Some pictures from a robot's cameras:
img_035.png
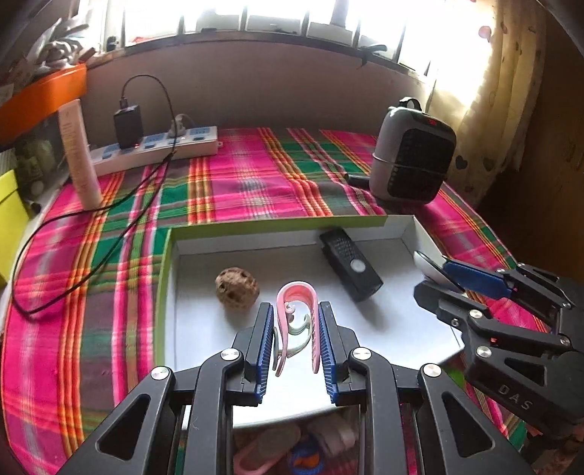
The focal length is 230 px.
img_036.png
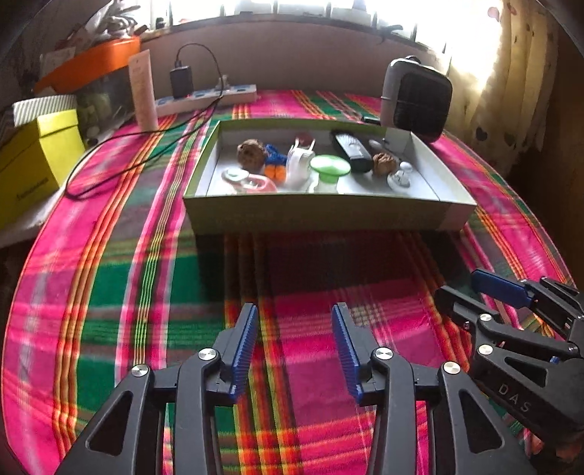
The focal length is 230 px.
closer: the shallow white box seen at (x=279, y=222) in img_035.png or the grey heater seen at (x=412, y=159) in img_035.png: The shallow white box.
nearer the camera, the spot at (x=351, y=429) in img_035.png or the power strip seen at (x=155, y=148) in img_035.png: The spot at (x=351, y=429) in img_035.png.
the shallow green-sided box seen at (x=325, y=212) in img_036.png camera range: 15.8cm.
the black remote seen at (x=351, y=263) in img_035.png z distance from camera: 18.4cm.
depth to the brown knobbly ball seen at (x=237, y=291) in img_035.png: 15.2cm.
